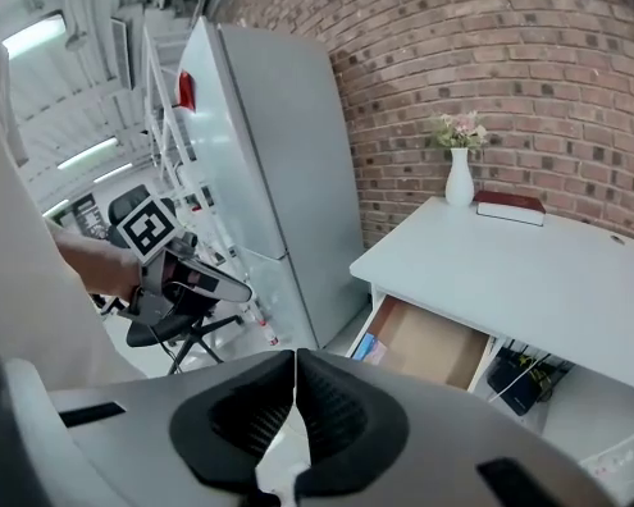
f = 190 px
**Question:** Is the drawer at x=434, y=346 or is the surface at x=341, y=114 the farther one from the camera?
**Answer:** surface at x=341, y=114

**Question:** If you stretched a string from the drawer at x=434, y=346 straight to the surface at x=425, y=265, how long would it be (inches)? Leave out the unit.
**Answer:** 9.7

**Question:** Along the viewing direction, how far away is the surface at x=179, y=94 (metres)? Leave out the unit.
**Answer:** 0.541

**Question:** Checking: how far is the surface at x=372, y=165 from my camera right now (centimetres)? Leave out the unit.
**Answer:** 94.5

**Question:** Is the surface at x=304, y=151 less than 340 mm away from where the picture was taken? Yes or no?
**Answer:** No

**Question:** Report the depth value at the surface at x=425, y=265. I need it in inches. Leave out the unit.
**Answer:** 17.1

